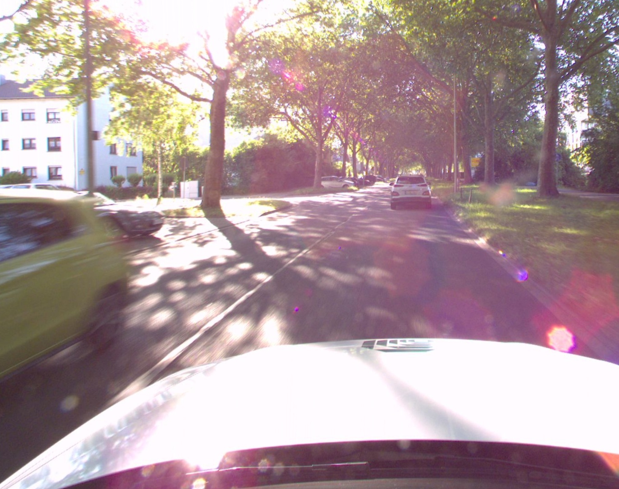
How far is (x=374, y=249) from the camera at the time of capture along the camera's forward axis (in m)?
8.88

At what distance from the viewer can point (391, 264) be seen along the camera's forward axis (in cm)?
741

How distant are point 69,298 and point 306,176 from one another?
56511 mm

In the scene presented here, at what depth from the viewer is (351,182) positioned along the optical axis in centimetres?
4790

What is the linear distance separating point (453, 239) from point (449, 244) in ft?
2.51

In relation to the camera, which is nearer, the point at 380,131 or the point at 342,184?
the point at 342,184

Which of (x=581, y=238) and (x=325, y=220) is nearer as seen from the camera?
(x=581, y=238)

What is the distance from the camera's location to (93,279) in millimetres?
4273

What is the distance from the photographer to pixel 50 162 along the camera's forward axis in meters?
48.7

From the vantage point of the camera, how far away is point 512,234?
355 inches

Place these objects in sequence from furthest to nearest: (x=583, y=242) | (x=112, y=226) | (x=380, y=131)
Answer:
(x=380, y=131)
(x=583, y=242)
(x=112, y=226)

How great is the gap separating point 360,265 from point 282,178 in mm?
43491

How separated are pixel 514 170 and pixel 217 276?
45023mm

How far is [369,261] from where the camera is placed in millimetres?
7755

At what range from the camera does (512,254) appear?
733cm

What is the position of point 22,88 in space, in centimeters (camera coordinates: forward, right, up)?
(1953, -1127, 632)

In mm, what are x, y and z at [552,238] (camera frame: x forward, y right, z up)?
(8144, 4806, 65)

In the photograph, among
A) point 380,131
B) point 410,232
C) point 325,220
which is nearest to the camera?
point 410,232

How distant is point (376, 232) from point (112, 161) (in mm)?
49694

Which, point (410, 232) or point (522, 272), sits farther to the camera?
point (410, 232)

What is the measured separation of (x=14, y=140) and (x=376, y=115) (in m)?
42.1

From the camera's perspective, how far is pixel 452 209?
647 inches

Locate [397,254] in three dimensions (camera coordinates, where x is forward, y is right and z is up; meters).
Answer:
(8.24, 1.66, -0.19)
